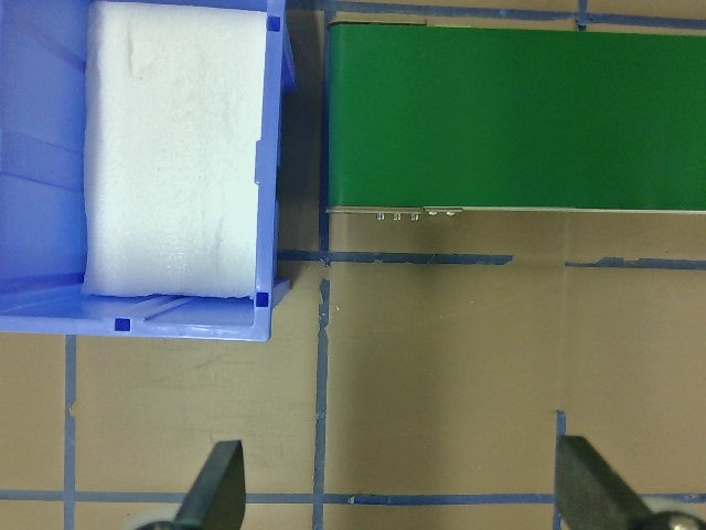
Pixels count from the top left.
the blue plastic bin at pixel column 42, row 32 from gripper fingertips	413 mm
